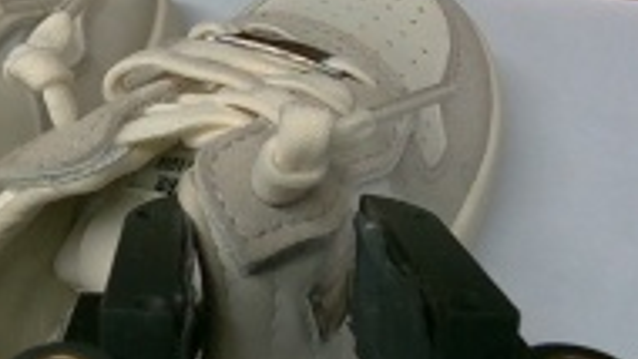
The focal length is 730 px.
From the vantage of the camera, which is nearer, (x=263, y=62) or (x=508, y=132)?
(x=263, y=62)

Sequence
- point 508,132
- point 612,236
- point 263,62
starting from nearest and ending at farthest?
point 263,62
point 612,236
point 508,132

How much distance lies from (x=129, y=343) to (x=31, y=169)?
4.0 cm

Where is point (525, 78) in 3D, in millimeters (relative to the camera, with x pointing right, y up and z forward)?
(51, 25, 195)

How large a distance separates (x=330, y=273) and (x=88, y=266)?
3.7 centimetres

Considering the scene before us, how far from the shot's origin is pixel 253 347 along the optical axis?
0.088 m

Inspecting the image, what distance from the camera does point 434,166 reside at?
13.8cm

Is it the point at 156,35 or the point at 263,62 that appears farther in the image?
the point at 156,35

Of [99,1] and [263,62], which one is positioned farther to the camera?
[99,1]

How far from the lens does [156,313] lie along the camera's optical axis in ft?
0.229

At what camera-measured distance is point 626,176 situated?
0.570 feet

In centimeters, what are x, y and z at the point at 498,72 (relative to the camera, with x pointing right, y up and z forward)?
(4.5, 2.7, 19.8)

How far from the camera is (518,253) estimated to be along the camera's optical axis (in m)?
0.164

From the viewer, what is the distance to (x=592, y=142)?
180 mm

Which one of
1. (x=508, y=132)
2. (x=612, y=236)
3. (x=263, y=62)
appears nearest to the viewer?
(x=263, y=62)

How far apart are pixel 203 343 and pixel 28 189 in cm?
3.3

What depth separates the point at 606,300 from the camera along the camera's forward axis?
15.5 cm

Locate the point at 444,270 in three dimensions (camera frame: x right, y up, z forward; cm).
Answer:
(1.3, -1.0, 8.2)

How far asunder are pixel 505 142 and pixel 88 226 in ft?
0.363

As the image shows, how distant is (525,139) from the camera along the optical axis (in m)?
0.183

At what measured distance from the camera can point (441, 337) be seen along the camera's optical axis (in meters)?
0.073
